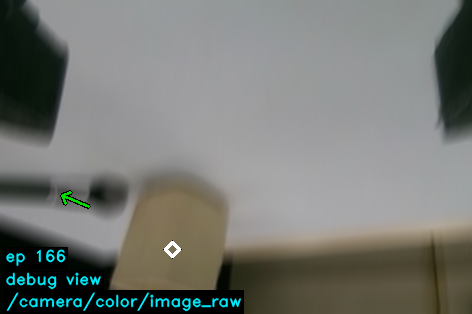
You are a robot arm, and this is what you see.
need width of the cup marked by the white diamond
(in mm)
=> around 97 mm
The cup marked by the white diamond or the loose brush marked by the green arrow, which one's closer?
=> the cup
